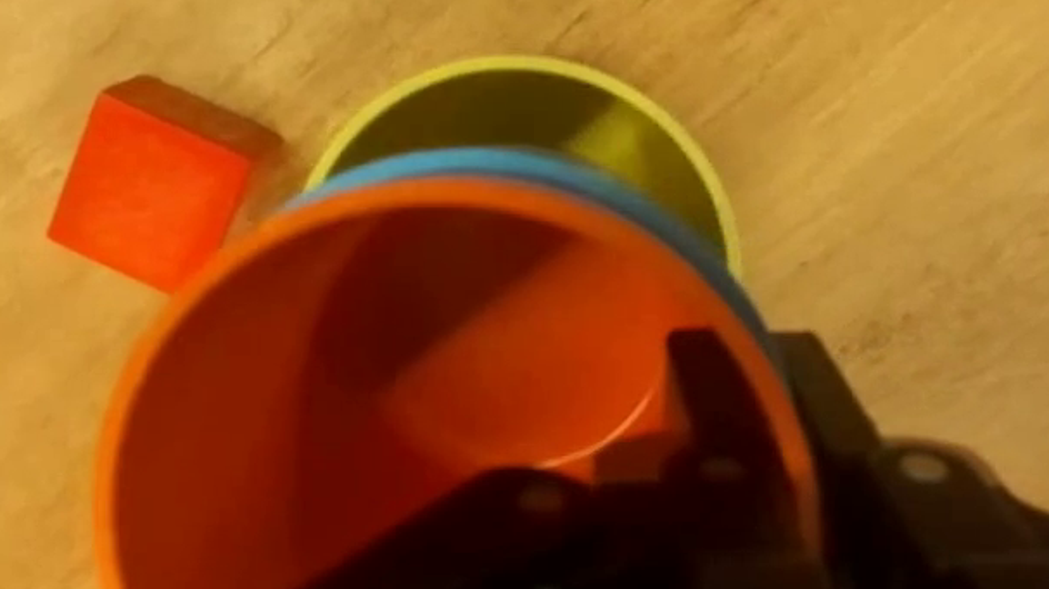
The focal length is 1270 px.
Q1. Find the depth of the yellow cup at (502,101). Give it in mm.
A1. 276 mm

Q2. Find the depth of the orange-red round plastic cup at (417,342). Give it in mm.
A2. 224 mm

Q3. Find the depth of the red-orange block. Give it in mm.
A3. 273 mm

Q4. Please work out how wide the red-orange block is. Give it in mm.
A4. 37 mm

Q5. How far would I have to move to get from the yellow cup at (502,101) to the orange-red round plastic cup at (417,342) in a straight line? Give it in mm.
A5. 73 mm

